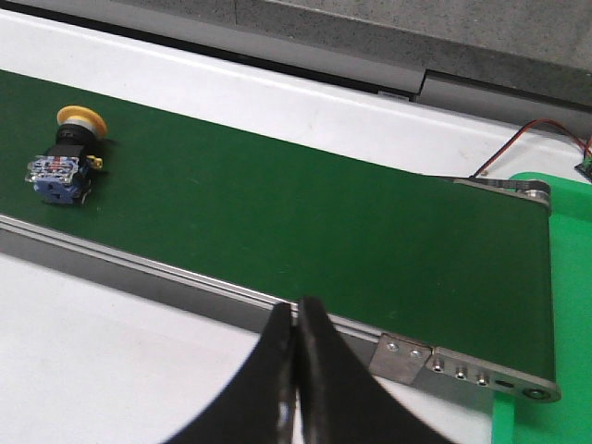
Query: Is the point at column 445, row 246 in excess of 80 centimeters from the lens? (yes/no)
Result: no
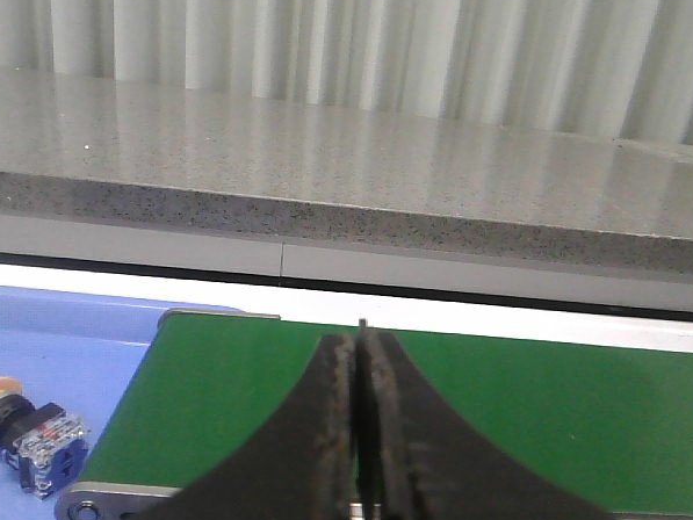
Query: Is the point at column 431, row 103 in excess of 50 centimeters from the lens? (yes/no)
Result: yes
